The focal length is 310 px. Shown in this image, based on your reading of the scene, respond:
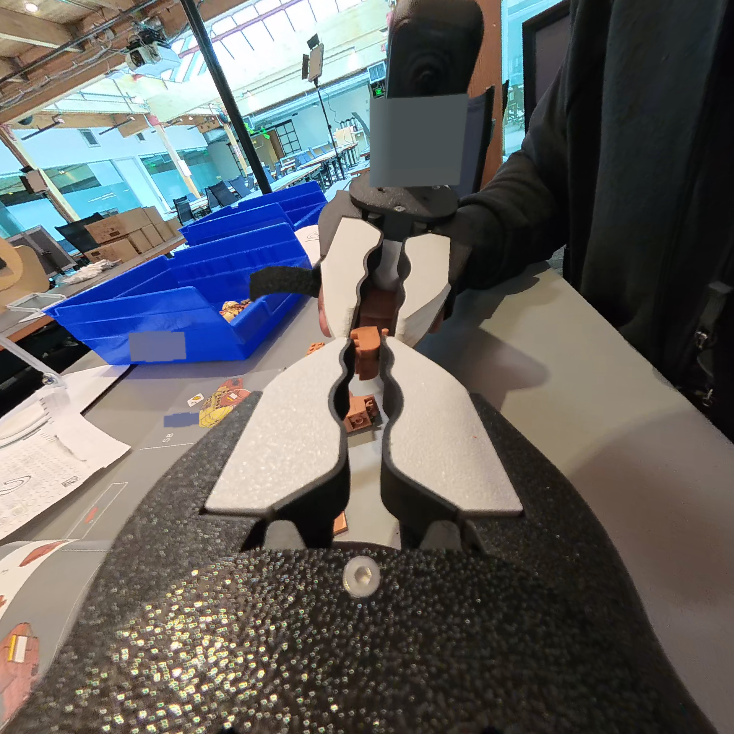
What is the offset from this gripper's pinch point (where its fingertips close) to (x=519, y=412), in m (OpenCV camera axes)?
(0.104, 0.042, 0.067)

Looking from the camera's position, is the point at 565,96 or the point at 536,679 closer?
the point at 536,679

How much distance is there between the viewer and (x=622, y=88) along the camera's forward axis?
194 mm

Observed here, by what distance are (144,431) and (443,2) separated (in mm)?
393

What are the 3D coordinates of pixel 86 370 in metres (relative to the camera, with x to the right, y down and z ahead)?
(-0.445, 0.005, 0.488)

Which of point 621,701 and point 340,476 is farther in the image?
point 340,476

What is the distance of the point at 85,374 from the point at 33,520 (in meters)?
0.292

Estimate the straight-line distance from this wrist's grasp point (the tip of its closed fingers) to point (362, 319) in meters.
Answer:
0.095

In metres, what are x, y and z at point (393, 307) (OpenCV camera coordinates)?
(0.020, -0.044, 0.224)

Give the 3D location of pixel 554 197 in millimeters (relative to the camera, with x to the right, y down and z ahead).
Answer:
(195, -176, 321)

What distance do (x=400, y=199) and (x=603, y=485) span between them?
0.200 meters

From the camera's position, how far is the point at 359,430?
237 mm

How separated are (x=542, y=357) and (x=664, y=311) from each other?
0.075 meters

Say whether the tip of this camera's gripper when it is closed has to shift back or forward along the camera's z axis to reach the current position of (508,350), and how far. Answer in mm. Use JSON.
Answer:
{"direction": "forward", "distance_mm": 118}

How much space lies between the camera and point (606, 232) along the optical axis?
23.2 cm

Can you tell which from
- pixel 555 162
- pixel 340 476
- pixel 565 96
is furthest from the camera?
pixel 555 162

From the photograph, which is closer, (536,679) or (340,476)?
(536,679)

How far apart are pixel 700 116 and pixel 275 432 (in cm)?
23.9

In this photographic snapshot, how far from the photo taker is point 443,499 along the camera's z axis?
0.065 metres

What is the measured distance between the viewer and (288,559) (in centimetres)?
5.1

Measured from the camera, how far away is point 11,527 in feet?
0.788

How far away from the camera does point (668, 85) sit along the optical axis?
0.165m

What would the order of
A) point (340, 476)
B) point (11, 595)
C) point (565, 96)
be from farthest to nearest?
point (565, 96) → point (11, 595) → point (340, 476)

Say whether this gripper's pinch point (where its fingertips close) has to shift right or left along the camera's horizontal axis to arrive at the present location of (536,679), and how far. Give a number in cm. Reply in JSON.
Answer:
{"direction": "right", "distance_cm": 2.2}

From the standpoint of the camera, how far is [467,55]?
148mm

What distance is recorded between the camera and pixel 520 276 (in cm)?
34.9

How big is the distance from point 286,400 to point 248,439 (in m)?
0.017
